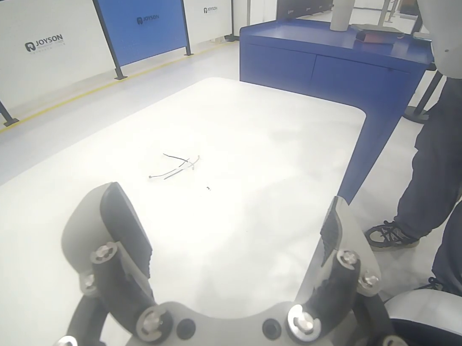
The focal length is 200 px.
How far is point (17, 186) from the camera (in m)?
0.397
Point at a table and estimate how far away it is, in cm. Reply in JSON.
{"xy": [266, 134], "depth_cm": 52.0}
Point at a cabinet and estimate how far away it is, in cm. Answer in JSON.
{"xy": [329, 53], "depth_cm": 62.8}
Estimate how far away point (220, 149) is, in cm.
47.9
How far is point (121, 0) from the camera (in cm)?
240.6
